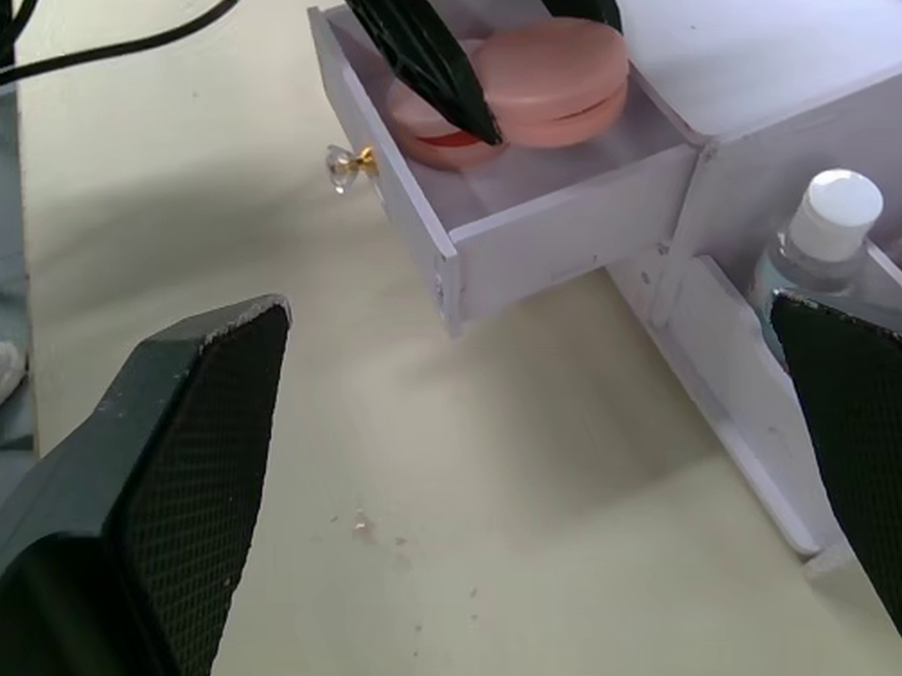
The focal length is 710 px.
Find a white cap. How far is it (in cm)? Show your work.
Pixel: (840, 211)
Edge pixels: (816, 257), (858, 174)
Span in pixels = sqrt((858 - 816)^2 + (257 - 174)^2) = 93 px
Actual span: about 3.0 cm
Distance = focal length * actual span / span in pixels = 710 * 3.0 / 93 = 22.9 cm
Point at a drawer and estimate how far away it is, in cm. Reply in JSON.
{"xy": [509, 229], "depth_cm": 22.0}
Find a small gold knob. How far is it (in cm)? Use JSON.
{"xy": [345, 166], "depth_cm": 26.5}
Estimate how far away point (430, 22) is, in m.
0.227
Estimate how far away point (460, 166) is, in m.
0.278
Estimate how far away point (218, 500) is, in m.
0.074
